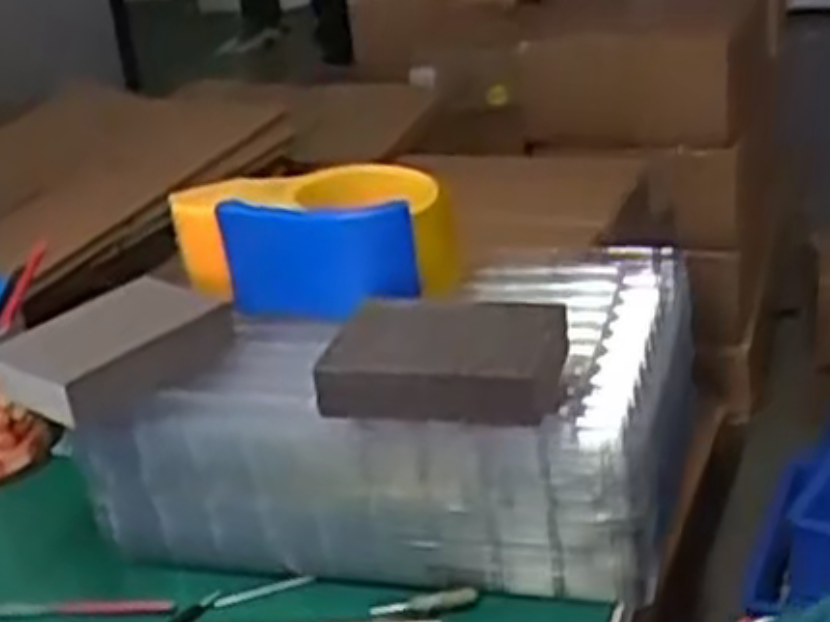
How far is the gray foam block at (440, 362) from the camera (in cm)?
63.3
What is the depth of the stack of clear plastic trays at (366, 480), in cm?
70.8
